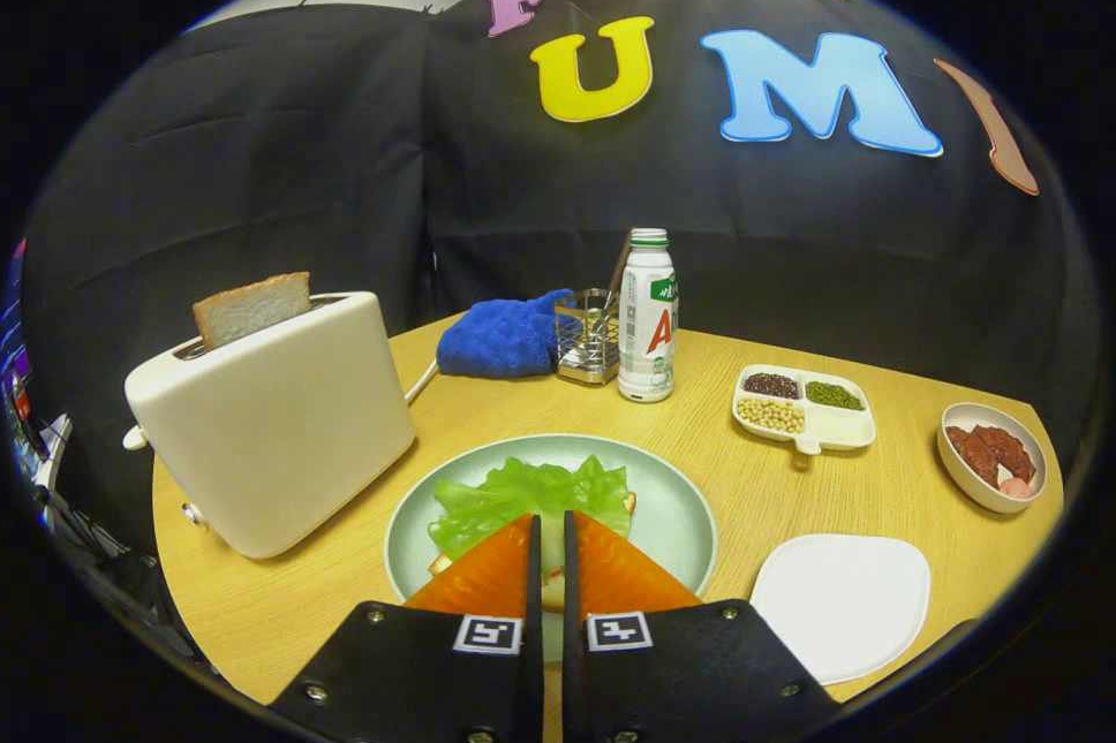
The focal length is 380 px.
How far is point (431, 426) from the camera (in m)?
0.408
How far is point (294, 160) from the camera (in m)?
0.638
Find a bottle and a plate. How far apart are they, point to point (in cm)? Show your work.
Bottle: pixel (646, 312), depth ≈ 37.5 cm
Plate: pixel (673, 515), depth ≈ 24.1 cm
Gap in the image plane ≈ 18.6 cm
Depth gap = 37.5 - 24.1 = 13.4 cm
Distance = √(gap in the image plane² + depth gap²) = √(18.6² + 13.4²) = 22.9 cm
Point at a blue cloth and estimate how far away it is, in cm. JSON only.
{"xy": [502, 340], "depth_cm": 51.0}
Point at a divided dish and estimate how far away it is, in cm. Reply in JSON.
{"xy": [805, 408], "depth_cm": 34.7}
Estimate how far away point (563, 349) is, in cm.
49.1
